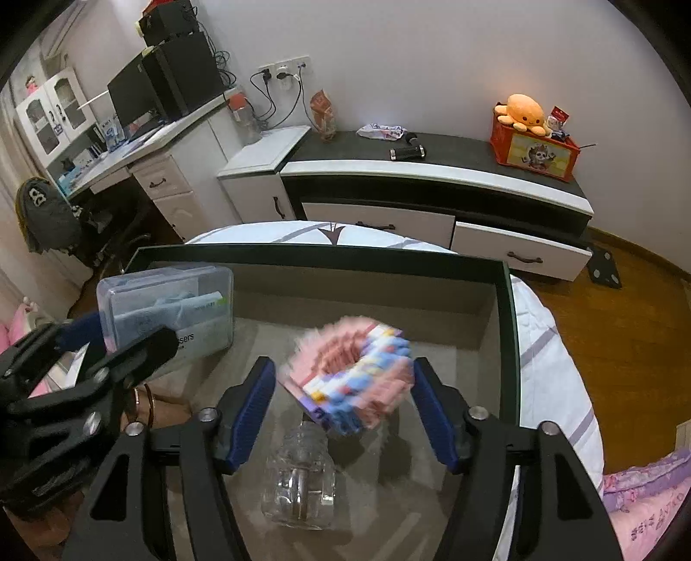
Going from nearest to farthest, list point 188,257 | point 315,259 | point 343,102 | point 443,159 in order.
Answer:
point 315,259 → point 188,257 → point 443,159 → point 343,102

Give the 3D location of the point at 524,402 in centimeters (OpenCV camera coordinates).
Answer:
(11.1, 6.5, 12.3)

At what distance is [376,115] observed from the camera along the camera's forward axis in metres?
0.937

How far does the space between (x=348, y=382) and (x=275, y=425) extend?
82 millimetres

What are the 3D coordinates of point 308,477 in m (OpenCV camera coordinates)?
(-0.015, 0.086, 0.104)

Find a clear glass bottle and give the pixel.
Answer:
(302,479)

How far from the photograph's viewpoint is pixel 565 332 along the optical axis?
766mm

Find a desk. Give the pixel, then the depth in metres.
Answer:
(142, 172), 0.776 metres

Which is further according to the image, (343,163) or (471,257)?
(343,163)

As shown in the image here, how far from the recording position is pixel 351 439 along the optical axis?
0.446ft

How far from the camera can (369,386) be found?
0.306ft

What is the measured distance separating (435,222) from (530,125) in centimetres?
52.0

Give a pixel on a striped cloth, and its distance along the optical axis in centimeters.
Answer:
(548, 371), 12.8 centimeters

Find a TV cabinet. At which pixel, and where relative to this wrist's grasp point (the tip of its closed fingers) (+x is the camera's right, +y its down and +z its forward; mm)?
[432,181], offset (291, -400, 628)

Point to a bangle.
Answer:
(144, 405)

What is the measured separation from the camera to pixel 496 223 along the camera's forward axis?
77.7cm

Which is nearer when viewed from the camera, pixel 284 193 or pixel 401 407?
pixel 401 407

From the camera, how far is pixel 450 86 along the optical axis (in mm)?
726

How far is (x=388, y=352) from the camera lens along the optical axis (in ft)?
0.330

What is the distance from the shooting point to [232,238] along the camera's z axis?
24.6 centimetres

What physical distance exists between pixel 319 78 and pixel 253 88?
12.78 inches

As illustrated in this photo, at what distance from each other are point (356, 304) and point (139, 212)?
208.3cm
